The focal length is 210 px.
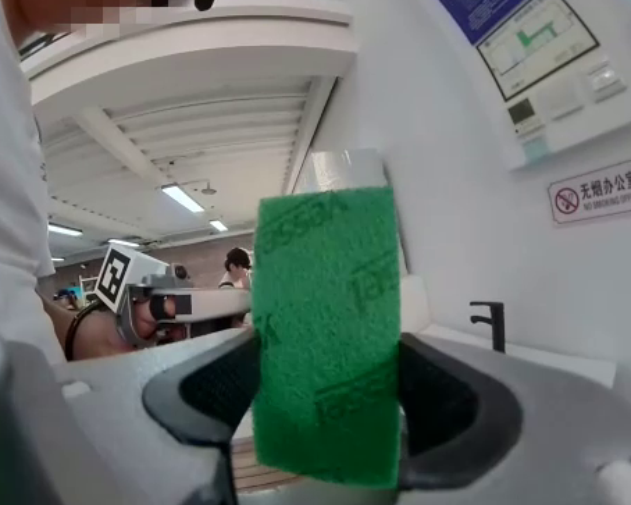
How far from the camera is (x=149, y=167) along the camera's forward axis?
2075mm

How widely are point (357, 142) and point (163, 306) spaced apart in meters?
1.398

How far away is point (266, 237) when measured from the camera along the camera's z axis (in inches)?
3.86

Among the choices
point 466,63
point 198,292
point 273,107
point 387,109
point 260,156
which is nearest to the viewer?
point 198,292

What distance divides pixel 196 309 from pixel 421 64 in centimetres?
105.9

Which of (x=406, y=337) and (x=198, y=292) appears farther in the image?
(x=198, y=292)

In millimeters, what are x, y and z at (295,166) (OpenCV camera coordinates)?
(-293, -1201, 2771)

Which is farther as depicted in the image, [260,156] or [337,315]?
[260,156]

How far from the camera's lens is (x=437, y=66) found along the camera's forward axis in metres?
0.534

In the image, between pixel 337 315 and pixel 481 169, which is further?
pixel 481 169

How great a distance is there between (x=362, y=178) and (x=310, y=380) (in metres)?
1.010

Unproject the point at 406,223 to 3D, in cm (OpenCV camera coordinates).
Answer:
(45.7, -14.1, 98.6)

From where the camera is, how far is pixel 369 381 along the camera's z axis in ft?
0.278

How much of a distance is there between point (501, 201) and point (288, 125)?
2.244 meters

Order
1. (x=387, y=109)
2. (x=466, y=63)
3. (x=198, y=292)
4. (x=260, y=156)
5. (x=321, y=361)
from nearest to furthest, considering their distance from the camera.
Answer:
1. (x=321, y=361)
2. (x=198, y=292)
3. (x=466, y=63)
4. (x=387, y=109)
5. (x=260, y=156)

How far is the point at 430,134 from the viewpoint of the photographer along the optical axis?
2.284 ft

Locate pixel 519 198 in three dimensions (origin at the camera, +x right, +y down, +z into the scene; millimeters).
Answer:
(597, -143, 446)

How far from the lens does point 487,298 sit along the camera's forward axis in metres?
0.622

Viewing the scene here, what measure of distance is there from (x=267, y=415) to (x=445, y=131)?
2.974ft

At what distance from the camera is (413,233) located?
3.118ft

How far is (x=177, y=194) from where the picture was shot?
240.4 centimetres

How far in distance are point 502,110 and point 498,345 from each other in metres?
0.703

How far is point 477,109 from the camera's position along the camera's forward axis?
0.470 meters
